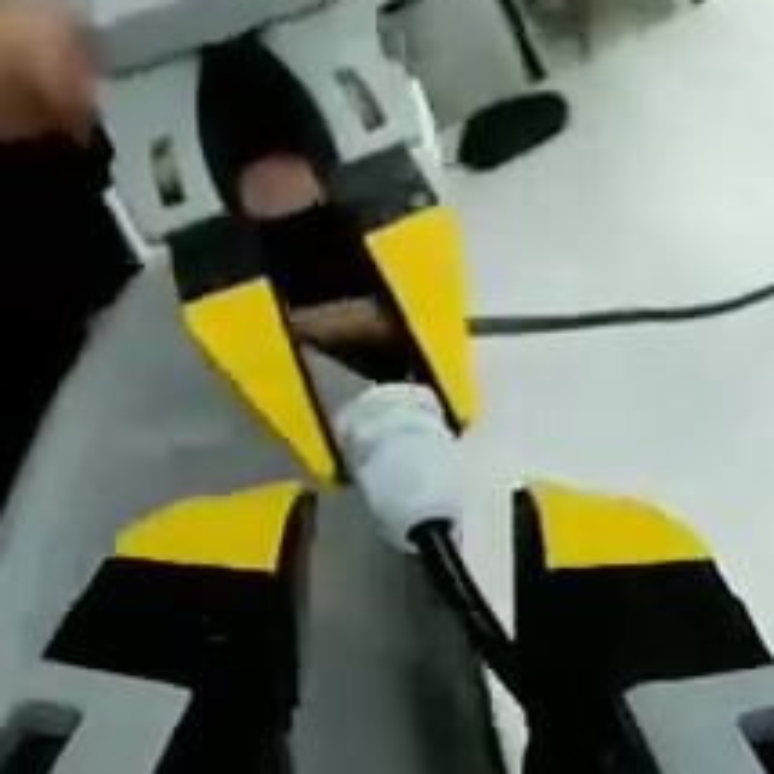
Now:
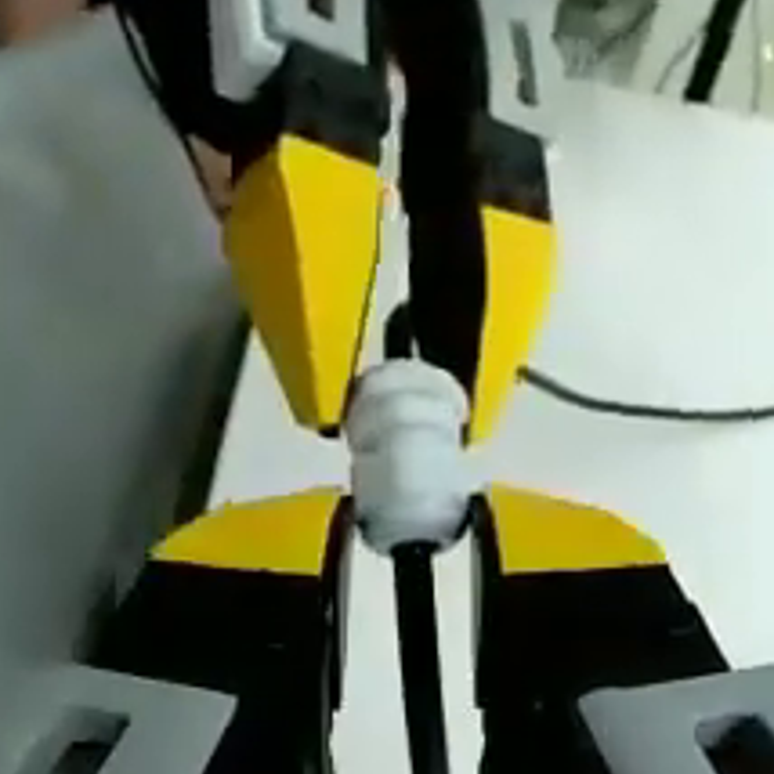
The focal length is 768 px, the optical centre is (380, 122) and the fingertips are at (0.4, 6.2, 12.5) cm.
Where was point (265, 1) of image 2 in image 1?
[138, 225]
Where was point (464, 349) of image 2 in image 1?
[418, 355]
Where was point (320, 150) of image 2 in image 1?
[213, 297]
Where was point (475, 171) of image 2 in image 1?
[357, 213]
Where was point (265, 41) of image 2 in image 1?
[154, 250]
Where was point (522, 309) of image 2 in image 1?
[442, 296]
